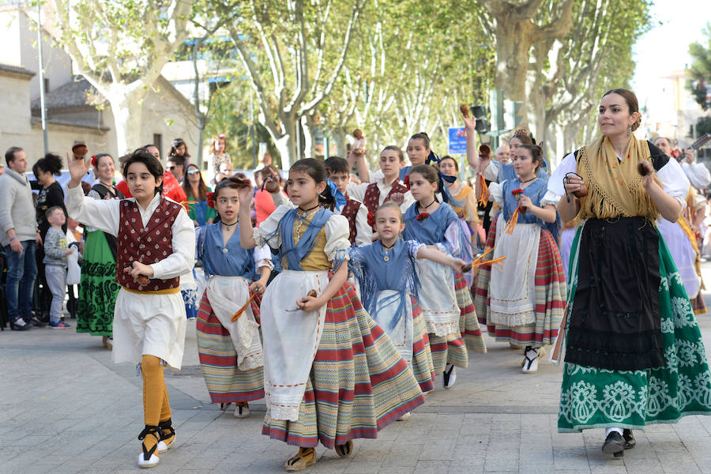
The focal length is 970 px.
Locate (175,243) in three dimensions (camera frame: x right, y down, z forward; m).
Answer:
(-1.07, 0.04, 5.80)

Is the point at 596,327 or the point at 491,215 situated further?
the point at 491,215

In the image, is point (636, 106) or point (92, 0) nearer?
point (636, 106)

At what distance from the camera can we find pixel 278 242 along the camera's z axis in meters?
5.67

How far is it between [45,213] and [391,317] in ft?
23.1

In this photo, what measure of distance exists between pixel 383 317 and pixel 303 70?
779 inches

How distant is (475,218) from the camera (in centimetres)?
1023

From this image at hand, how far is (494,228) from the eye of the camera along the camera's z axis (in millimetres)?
8961

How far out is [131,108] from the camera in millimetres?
21750

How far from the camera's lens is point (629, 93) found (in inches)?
219

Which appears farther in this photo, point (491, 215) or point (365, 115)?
point (365, 115)

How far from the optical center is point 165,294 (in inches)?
232

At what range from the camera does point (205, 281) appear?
735cm

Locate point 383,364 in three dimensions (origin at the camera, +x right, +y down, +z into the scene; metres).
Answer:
(0.16, 0.74, 5.63)

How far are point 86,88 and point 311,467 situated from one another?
51.7 metres

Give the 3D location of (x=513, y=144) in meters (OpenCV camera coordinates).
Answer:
(1.38, -0.80, 8.51)

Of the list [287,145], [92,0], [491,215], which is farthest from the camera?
[287,145]

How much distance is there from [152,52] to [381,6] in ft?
41.2

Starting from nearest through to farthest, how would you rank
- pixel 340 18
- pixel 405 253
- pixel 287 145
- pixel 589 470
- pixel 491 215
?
pixel 589 470
pixel 405 253
pixel 491 215
pixel 287 145
pixel 340 18

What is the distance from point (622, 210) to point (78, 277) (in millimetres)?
8943

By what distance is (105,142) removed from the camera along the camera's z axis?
4509 centimetres

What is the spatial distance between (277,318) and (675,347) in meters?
2.25

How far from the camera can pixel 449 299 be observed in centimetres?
751
